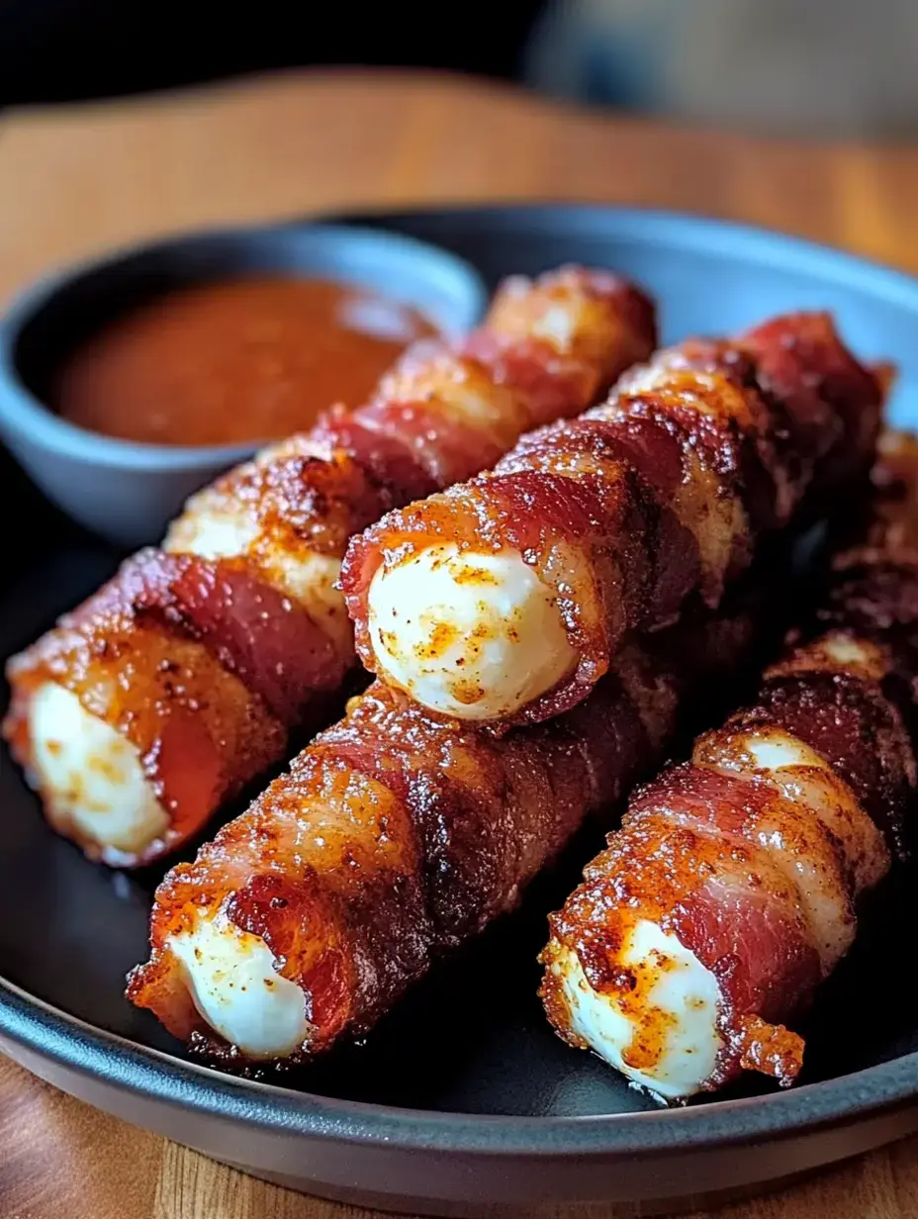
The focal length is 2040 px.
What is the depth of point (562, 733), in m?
0.250
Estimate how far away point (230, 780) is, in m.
0.261
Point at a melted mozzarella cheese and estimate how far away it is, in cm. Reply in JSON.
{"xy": [467, 631], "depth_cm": 22.2}
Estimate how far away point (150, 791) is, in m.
0.255
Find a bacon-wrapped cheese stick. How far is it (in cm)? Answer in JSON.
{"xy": [397, 851], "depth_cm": 23.2}
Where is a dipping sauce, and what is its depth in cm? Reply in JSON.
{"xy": [233, 360], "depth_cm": 34.8}
